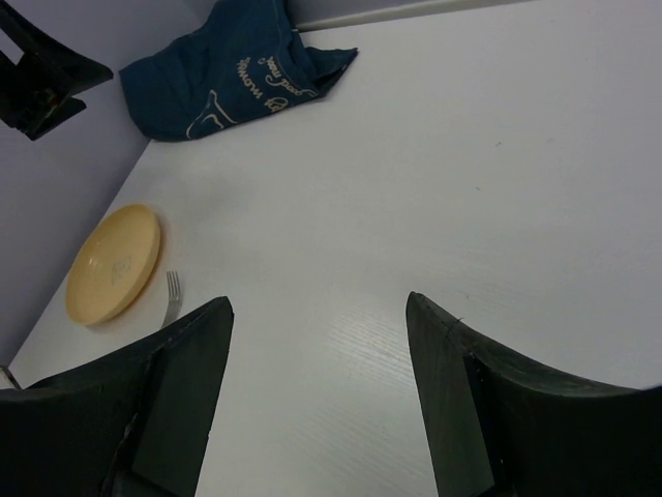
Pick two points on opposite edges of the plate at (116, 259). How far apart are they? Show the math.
Actual span ≈ 19.2 cm
Edge pixels: (76, 321), (150, 210)
Span in the image = √((150 - 76)² + (321 - 210)²) = 133 px
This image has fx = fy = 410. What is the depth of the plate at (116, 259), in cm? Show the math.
Depth = focal length · actual span / span in the image = 410 · 19.2 / 133 = 59.2 cm
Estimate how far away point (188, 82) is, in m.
0.706
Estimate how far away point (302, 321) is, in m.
0.411
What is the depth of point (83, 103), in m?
0.515
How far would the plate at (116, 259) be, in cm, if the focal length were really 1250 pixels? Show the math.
Depth = focal length · actual span / span in the image = 1250 · 19.2 / 133 = 180.5 cm
